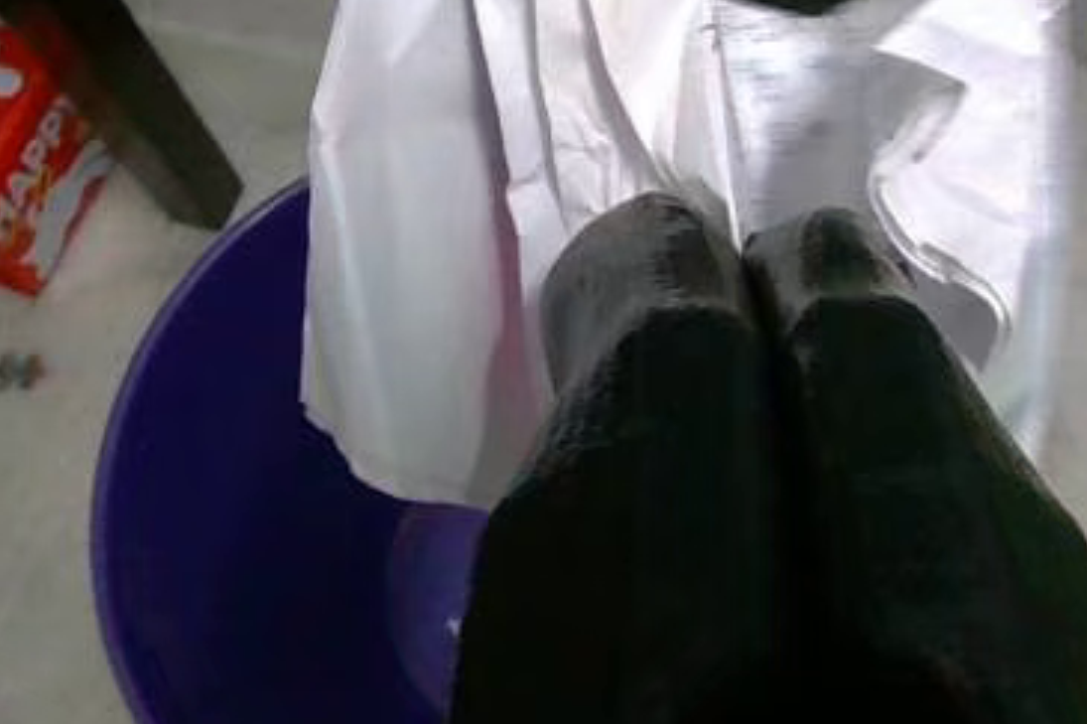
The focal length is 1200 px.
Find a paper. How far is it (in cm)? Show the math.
Pixel: (534, 64)
Opposite edges: (310, 143), (1057, 162)
Apparent size = √((1057 - 310)² + (162 - 143)²) = 747 px
True size ≈ 7.9 cm
Depth = focal length × true size / apparent size = 1200 × 7.9 / 747 = 12.7 cm
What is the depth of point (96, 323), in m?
0.759
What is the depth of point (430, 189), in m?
0.124
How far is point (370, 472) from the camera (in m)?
0.125
